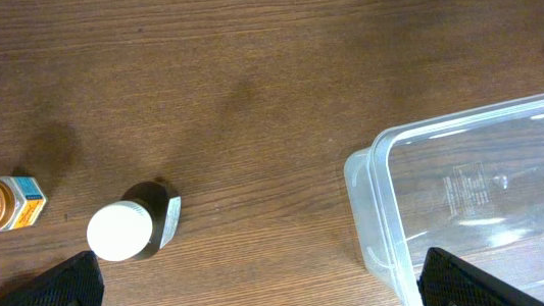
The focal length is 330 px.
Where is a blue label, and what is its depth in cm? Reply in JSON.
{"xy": [23, 181], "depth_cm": 25.7}
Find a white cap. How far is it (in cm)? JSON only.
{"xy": [118, 231], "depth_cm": 17.2}
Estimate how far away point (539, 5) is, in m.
0.332
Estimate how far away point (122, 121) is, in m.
0.288
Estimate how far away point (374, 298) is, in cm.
28.9
